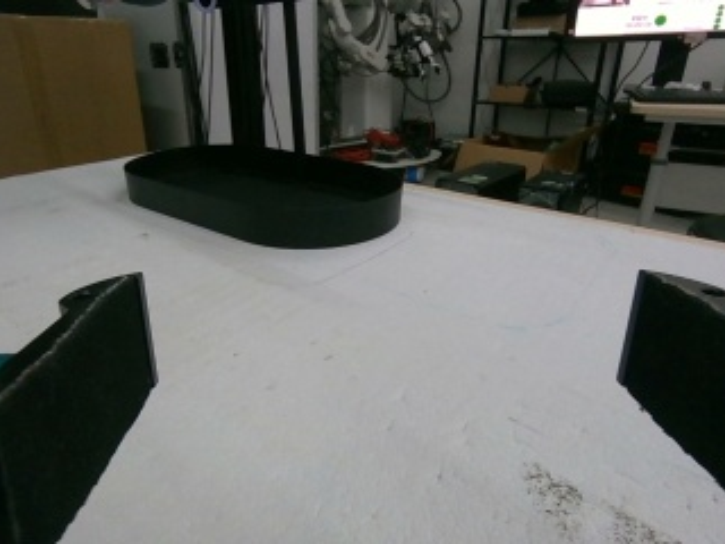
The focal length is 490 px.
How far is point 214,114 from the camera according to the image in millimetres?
1483

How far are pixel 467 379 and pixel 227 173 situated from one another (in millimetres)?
417

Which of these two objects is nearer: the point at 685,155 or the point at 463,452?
the point at 463,452

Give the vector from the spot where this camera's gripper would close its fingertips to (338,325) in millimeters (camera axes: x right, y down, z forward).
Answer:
(-15, 21, 145)

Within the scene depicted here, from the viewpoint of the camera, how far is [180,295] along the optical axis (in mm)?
285

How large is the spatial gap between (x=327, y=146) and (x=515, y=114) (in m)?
1.194

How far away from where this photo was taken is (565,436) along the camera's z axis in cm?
18.7

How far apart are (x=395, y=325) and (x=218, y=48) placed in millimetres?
1395

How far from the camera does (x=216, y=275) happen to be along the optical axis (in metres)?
0.312

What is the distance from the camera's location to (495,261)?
1.104 feet

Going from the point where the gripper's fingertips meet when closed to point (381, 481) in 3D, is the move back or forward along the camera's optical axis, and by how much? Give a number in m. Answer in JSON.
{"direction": "forward", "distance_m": 0.053}

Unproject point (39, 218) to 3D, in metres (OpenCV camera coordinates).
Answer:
(-0.282, -0.047, 0.412)

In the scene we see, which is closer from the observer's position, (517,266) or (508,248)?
(517,266)

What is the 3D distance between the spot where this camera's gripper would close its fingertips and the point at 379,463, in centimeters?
8.6

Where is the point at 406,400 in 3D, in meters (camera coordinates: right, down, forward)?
(0.018, 0.053, 0.205)

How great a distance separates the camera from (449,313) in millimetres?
272

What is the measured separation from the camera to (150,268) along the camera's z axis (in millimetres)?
320

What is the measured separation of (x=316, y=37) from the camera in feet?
8.020

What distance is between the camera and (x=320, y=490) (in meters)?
0.162

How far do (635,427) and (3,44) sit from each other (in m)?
1.971

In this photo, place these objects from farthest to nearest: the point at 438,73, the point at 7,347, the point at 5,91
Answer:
the point at 438,73 → the point at 5,91 → the point at 7,347

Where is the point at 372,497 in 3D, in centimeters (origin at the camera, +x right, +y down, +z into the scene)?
(0.3, 7.3, 16.0)

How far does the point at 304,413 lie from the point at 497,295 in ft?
0.476

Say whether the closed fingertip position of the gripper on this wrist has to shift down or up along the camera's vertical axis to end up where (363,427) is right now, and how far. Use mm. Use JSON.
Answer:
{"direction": "down", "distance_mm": 53}

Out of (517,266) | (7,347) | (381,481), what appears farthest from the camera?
(517,266)

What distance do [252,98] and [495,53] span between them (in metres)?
2.240

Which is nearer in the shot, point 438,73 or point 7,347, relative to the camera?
point 7,347
